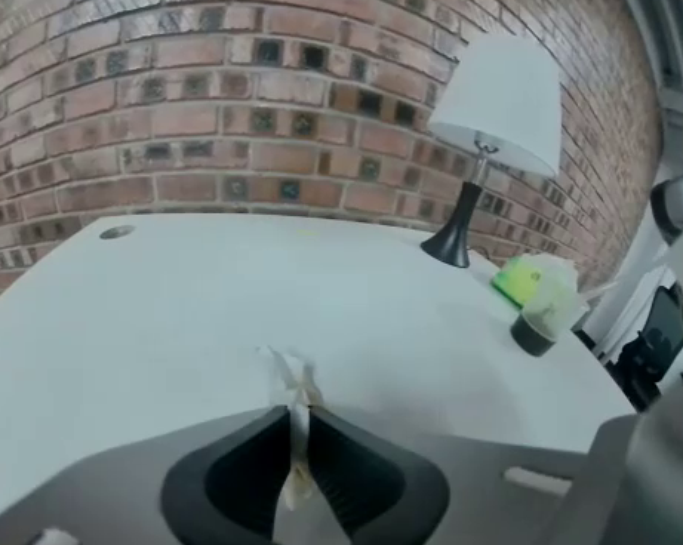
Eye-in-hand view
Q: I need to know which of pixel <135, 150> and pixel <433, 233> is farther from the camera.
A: pixel <433, 233>
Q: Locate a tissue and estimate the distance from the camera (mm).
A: <292, 370>, 133mm
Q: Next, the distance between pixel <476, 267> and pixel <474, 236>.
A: 269mm
